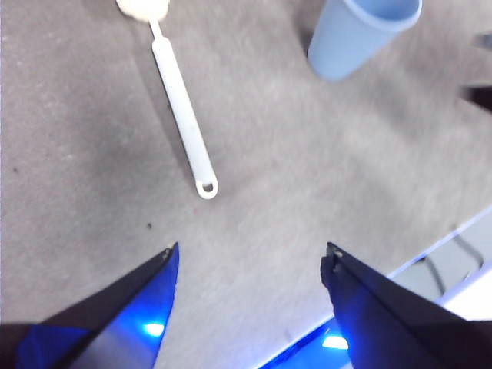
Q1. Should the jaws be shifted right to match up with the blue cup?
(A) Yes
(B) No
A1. A

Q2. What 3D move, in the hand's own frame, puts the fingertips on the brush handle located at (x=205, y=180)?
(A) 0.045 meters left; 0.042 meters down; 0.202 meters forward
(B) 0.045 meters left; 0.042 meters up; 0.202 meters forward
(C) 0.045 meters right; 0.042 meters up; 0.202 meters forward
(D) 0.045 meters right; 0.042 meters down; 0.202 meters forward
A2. A

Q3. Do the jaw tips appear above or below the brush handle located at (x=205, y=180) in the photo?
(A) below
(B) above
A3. A

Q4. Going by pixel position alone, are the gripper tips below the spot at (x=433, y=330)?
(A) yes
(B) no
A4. B

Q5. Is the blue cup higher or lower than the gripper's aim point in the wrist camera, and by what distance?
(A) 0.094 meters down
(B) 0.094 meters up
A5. B

